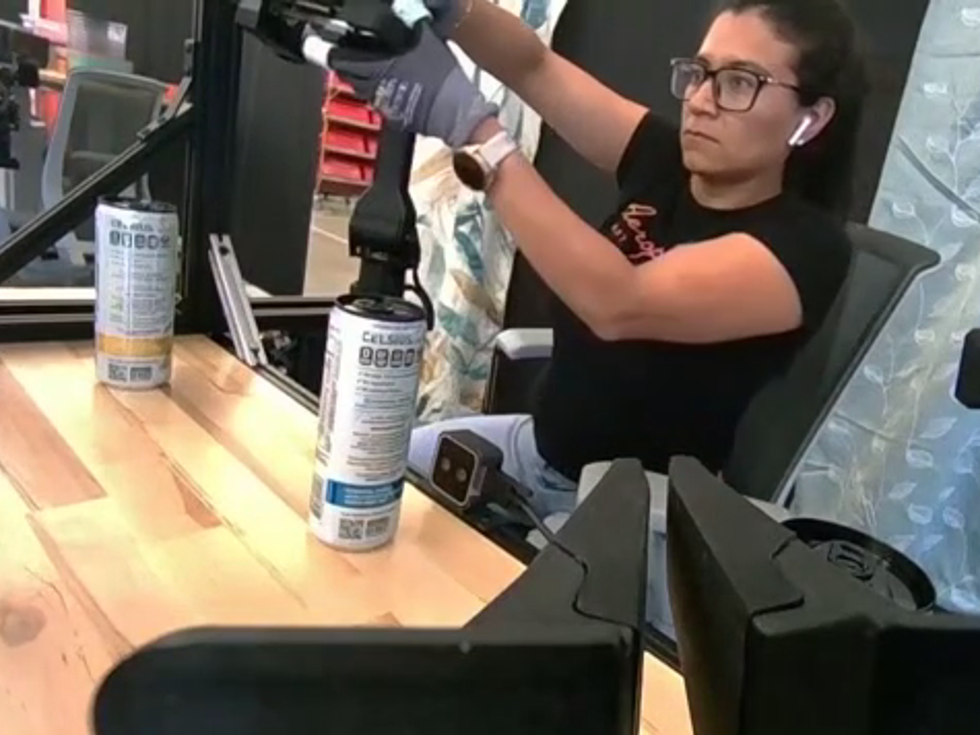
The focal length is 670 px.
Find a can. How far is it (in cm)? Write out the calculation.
Position in the image: (376, 323)
Edges: (348, 550), (381, 296)
Apparent span = √((381 − 348)² + (550 − 296)²) = 256 px
Actual span ≈ 16.4 cm
Distance = focal length × actual span / apparent span = 670 × 16.4 / 256 = 42.9 cm
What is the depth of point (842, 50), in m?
0.65
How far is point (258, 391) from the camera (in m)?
0.62
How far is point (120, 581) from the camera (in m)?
0.36
